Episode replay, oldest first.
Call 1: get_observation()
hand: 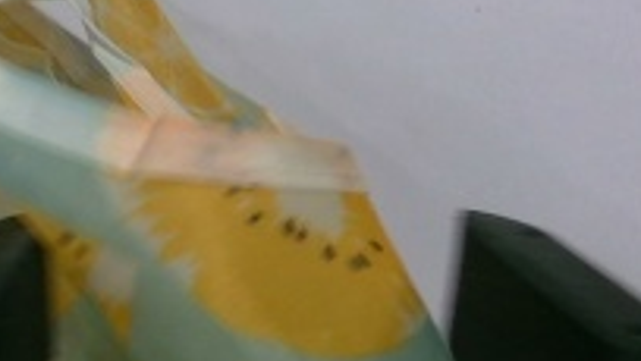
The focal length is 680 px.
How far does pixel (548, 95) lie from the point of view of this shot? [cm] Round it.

24cm

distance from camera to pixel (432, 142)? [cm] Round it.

22cm

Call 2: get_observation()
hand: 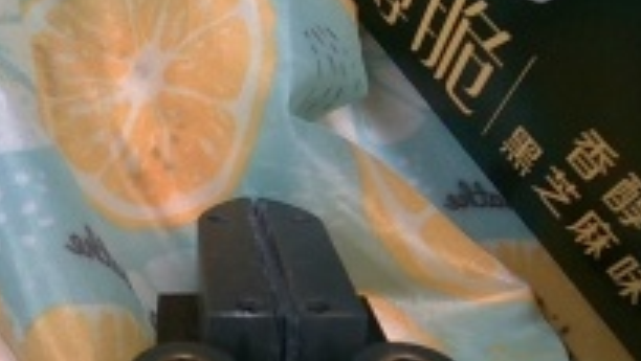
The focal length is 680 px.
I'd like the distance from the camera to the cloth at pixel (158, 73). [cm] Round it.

11cm

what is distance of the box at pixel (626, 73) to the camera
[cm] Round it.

9cm

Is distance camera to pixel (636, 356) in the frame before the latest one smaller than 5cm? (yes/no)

no

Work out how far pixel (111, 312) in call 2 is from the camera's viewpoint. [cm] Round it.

8cm

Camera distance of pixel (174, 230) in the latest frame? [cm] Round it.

10cm

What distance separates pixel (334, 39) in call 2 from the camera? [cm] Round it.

12cm

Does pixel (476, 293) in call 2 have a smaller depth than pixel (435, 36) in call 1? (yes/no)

yes

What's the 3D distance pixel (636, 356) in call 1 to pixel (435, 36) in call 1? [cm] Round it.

17cm

